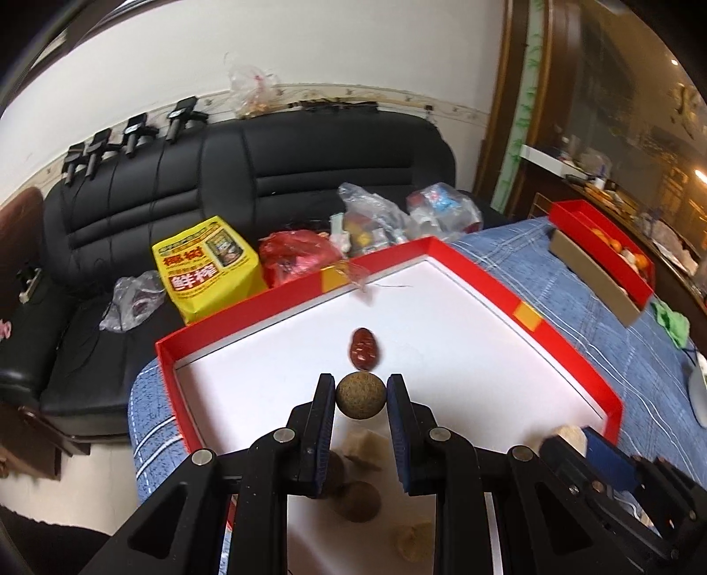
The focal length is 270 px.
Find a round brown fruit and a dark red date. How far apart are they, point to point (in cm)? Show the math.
Round brown fruit: pixel (360, 395), depth ≈ 11.4 cm
Dark red date: pixel (365, 350), depth ≈ 16.8 cm
Offset in the image plane ≈ 1.3 cm
Depth offset = 16.8 - 11.4 = 5.4 cm
Distance = √(offset in the image plane² + depth offset²) = √(1.3² + 5.4²) = 5.6 cm
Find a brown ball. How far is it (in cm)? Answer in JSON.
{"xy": [360, 502], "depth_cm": 10.3}
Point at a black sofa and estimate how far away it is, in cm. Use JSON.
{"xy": [274, 177], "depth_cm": 82.5}
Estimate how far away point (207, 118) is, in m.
0.72
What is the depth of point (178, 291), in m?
0.52
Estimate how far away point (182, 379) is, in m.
0.15
